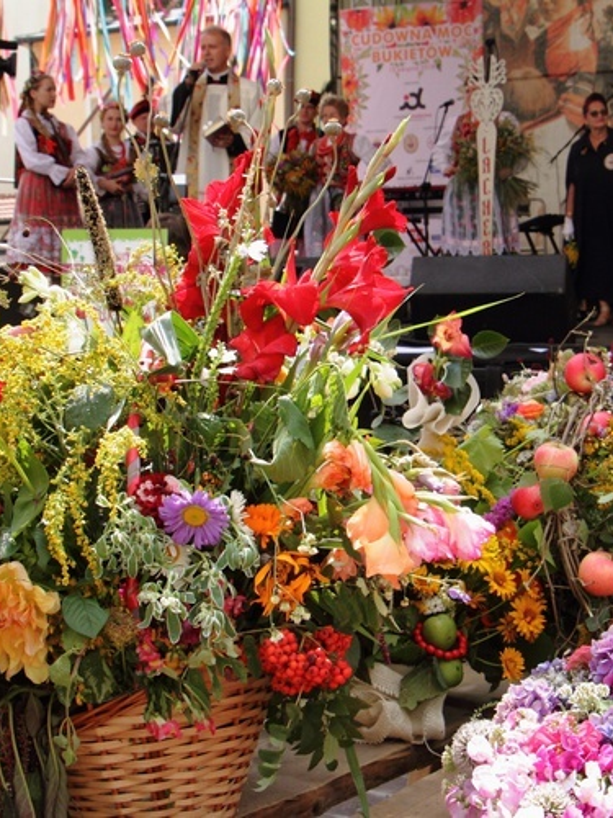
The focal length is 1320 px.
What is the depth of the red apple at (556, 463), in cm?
157.7
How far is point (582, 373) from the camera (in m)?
1.662
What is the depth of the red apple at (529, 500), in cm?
159.7
